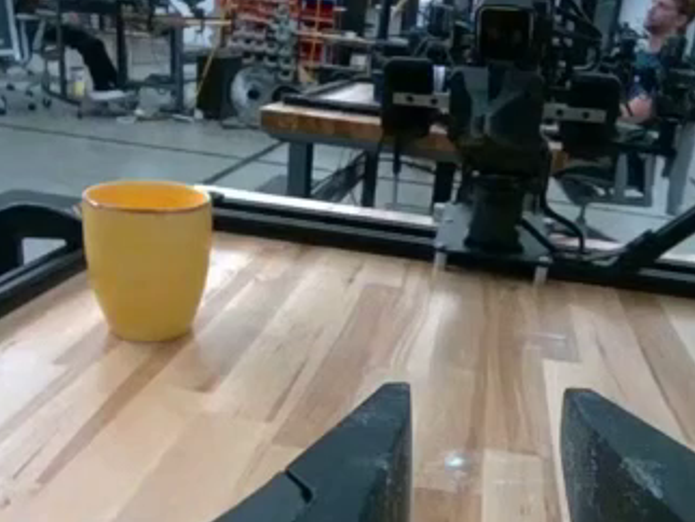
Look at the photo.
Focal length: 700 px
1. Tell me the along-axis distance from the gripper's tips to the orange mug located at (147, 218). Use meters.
0.363
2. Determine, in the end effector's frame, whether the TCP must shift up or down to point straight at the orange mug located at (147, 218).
down
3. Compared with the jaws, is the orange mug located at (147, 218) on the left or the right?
left
